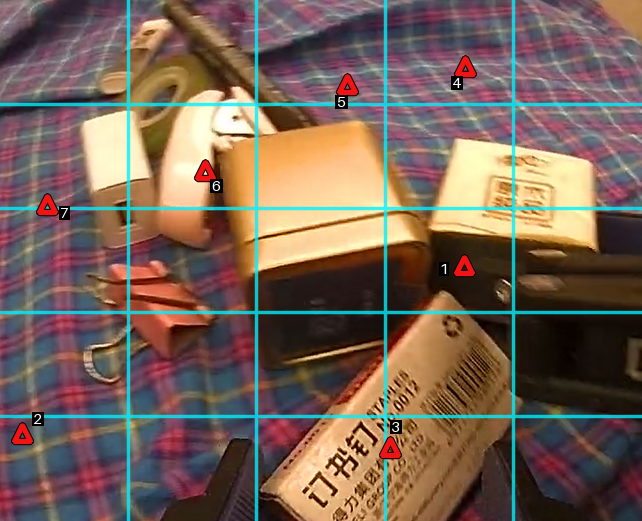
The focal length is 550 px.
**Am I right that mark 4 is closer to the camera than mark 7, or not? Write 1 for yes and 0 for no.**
0

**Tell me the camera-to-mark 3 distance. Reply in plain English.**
11.6 cm from the camera.

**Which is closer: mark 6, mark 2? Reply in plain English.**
Mark 2.

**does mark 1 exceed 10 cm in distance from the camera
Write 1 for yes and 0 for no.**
1

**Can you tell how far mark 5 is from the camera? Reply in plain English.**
26.8 cm, roughly.

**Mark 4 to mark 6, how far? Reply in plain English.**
approx 18.3 cm

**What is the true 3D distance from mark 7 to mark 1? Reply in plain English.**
They're about 16.5 cm apart.

